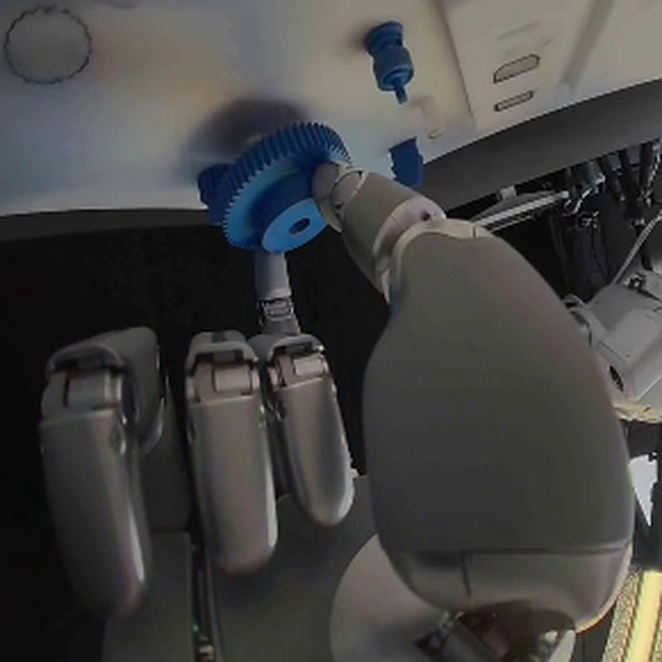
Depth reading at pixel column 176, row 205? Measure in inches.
6.6 inches
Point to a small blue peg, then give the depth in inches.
column 387, row 51, 3.3 inches
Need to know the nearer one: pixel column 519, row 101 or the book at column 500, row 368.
I can't tell, because I don't see any book.
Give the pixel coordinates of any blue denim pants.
I don't see any blue denim pants in this image.
